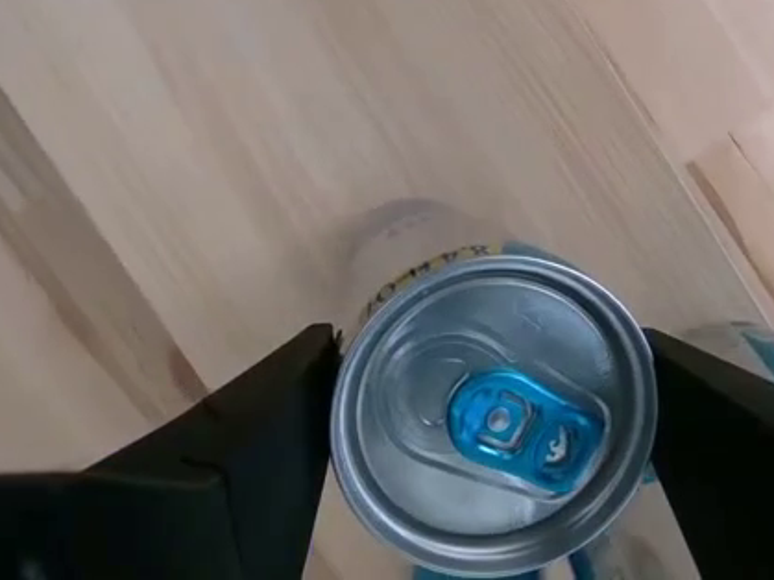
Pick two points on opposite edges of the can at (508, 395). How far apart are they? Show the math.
Actual size ≈ 4.9 cm
Opposite edges: (340, 375), (655, 414)
Apparent size = √((655 − 340)² + (414 − 375)²) = 317 px
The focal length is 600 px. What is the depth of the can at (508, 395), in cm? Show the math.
Depth = focal length × actual size / apparent size = 600 × 4.9 / 317 = 9.3 cm
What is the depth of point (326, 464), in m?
0.094
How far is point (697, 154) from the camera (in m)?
0.264
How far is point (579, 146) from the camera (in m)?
0.221
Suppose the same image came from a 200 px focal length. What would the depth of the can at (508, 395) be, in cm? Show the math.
Depth = focal length × actual size / apparent size = 200 × 4.9 / 317 = 3.1 cm
